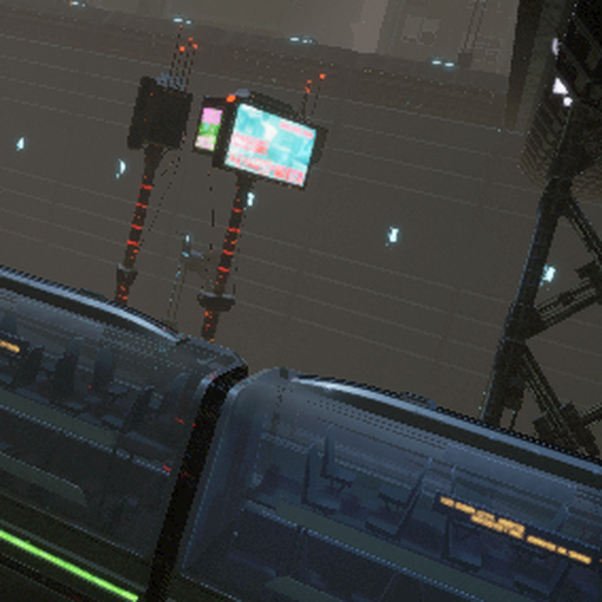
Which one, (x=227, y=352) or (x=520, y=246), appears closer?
(x=520, y=246)

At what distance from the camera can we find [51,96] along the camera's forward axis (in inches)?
1164

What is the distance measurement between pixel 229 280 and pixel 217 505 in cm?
1813

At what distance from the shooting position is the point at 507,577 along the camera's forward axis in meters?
10.2

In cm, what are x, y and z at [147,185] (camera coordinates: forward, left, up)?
(1572, 369, 277)

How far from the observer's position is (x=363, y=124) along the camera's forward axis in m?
26.2

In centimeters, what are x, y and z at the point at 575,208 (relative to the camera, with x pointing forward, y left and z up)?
(1227, -477, 166)

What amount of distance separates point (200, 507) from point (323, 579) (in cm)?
294

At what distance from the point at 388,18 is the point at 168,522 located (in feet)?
120

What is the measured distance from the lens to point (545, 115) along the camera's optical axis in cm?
1506

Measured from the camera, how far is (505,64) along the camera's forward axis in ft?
111

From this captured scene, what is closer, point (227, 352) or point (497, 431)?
point (497, 431)

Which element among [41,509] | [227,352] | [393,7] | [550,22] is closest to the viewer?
[41,509]

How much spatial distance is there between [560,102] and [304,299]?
14.9 metres

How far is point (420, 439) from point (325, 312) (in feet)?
19.7

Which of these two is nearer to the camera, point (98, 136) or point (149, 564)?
point (149, 564)

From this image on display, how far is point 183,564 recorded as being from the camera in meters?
9.59

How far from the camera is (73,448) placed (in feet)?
42.5

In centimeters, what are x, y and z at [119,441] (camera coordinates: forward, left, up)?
(1057, 287, -218)

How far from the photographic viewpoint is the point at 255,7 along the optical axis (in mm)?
37873

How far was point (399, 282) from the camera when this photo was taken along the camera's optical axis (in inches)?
1033

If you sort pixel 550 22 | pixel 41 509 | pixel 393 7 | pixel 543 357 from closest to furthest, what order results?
pixel 41 509, pixel 550 22, pixel 543 357, pixel 393 7

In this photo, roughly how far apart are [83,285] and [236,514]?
2078cm
